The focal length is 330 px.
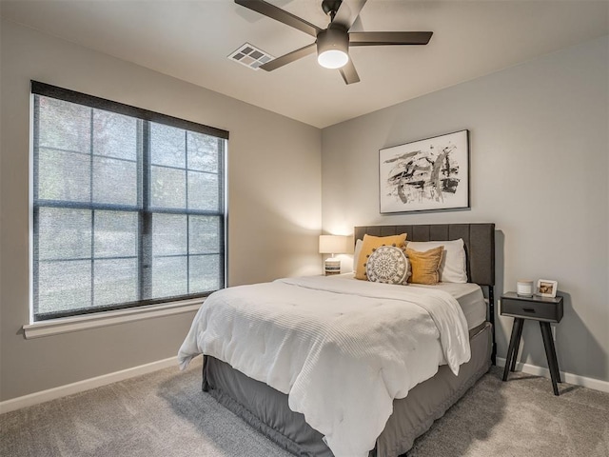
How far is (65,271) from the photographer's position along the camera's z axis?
8.46 ft

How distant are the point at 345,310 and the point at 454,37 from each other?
228 centimetres

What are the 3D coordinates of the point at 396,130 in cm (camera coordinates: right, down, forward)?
(108, -115, 387)

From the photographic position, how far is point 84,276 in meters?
2.67

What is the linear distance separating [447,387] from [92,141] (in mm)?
3268

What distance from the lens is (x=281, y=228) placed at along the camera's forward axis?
420 cm

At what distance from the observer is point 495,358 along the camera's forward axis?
119 inches

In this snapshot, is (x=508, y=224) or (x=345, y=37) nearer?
(x=345, y=37)

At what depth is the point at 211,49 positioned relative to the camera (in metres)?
2.73

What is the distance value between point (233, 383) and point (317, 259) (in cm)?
263

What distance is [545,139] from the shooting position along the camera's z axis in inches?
111

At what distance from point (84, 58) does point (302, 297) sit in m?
2.63

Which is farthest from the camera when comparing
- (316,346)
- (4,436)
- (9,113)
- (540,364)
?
(540,364)

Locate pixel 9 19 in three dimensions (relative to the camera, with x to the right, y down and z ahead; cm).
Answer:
(-213, -150, 236)

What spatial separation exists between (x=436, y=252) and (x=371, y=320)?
1.62 metres

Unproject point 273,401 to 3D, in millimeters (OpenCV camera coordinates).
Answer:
(-177, 989, 1877)

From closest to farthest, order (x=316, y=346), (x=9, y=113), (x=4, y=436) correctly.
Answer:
(x=316, y=346) → (x=4, y=436) → (x=9, y=113)

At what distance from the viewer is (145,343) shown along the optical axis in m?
2.96

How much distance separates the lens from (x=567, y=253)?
2.70 meters

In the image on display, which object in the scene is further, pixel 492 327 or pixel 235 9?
pixel 492 327

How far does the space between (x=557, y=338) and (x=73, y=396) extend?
3.90 metres

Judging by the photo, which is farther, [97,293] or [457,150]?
[457,150]

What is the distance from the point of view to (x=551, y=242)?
2.78 m
